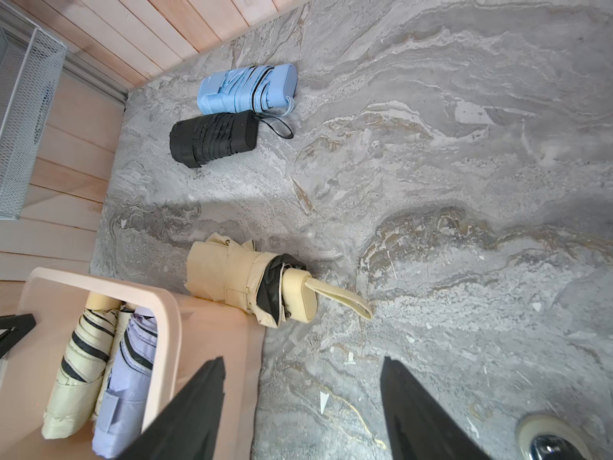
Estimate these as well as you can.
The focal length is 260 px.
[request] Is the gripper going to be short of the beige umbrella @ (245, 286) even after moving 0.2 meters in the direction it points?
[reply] nope
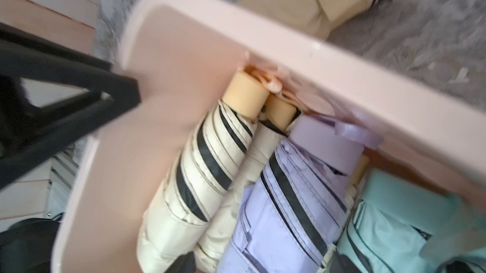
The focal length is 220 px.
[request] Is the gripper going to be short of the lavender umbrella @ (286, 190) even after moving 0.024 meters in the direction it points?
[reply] yep
